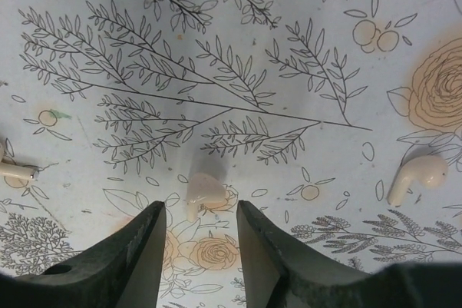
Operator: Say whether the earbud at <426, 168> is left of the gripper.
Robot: Nope.
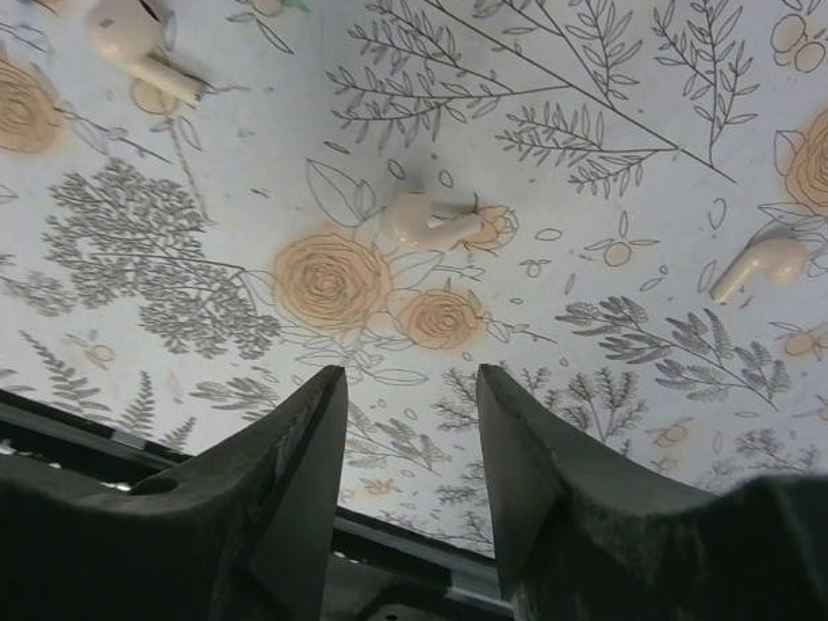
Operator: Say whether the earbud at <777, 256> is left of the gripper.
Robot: Nope.
